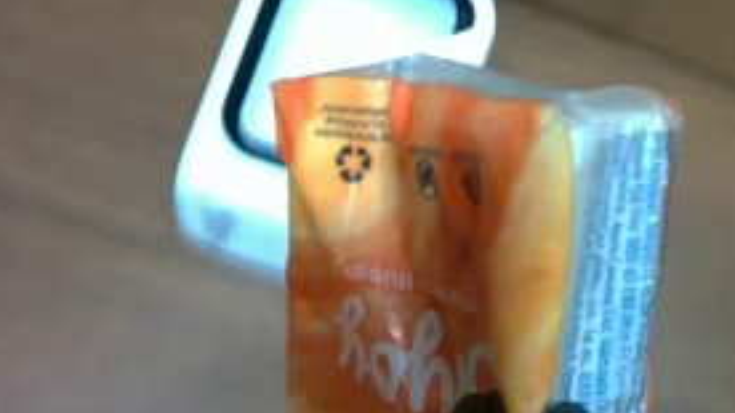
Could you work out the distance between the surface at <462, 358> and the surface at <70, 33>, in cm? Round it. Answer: Approx. 34 centimeters
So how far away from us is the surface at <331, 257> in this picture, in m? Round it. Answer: Approx. 0.11 meters
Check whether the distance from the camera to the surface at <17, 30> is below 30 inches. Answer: Yes
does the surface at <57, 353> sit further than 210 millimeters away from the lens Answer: Yes
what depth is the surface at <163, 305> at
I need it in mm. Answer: Approx. 362 millimeters
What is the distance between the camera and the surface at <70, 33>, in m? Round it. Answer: Approx. 0.39 meters
